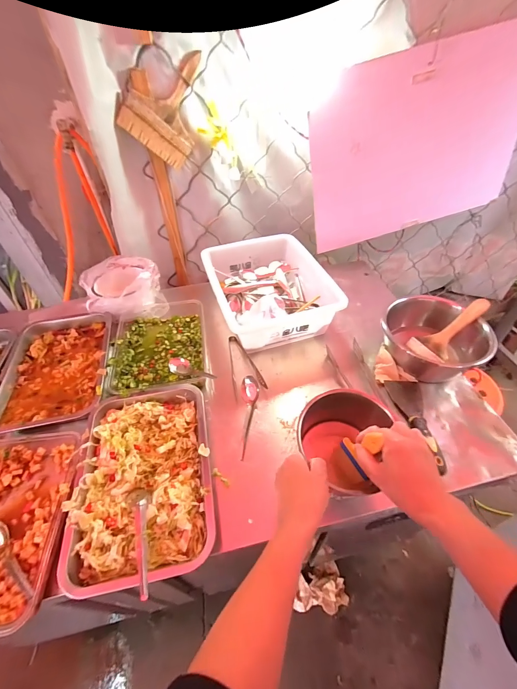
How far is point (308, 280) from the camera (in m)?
0.76
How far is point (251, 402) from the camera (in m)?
0.59
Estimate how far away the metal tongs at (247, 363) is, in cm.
69.8
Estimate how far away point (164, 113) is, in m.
0.72
